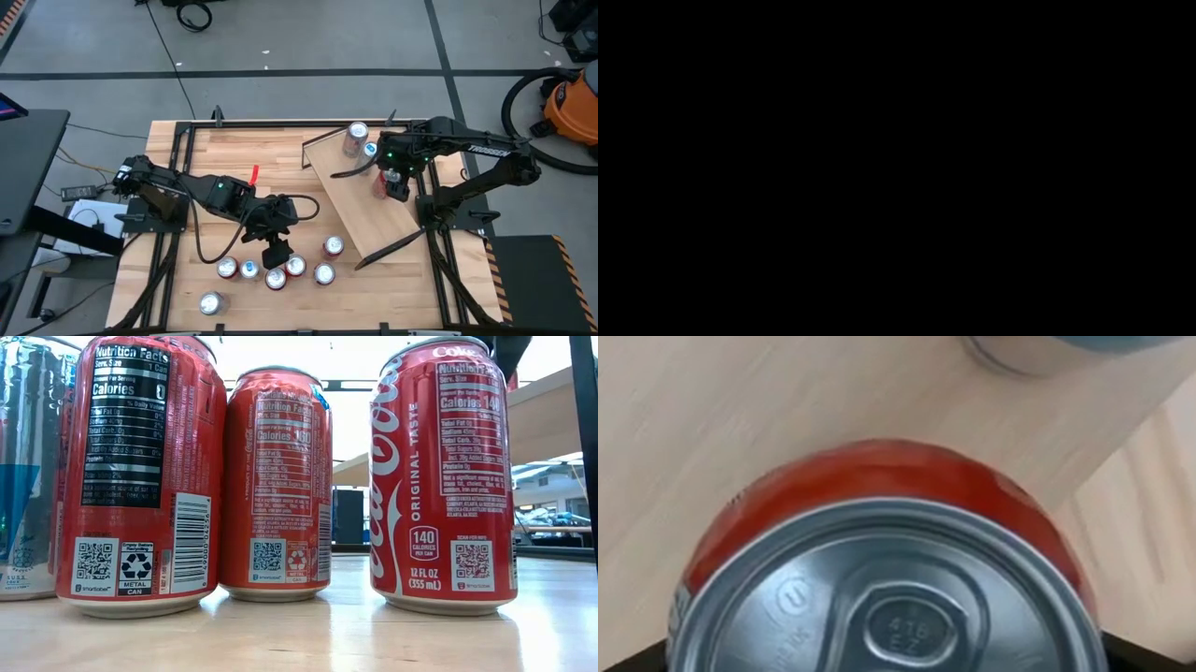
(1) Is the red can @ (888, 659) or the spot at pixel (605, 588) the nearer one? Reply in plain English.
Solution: Of the red can @ (888, 659) and the spot at pixel (605, 588), the camera is closer to the red can @ (888, 659).
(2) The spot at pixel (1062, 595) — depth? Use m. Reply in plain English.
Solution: The photo places the spot at pixel (1062, 595) at a depth of 0.074 meters.
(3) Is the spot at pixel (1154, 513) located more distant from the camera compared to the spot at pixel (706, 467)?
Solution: Yes
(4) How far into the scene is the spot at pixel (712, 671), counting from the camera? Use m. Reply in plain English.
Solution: In this image, the depth of the spot at pixel (712, 671) is roughly 0.071 meters.
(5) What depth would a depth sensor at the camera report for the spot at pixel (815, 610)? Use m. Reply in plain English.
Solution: The distance from the camera to the spot at pixel (815, 610) is 0.072 meters.
